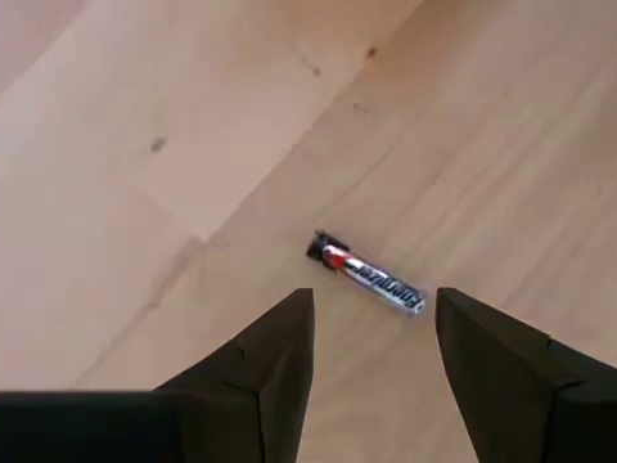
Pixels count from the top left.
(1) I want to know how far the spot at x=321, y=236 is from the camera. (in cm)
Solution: around 14.6 centimetres
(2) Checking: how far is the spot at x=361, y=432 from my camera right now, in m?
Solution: around 0.141 metres
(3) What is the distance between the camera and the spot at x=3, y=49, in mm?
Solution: around 155 millimetres
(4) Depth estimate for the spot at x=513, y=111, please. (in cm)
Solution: around 14.7 centimetres
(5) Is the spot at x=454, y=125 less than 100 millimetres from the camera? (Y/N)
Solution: N
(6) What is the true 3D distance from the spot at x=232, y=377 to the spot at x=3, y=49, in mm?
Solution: around 160 millimetres
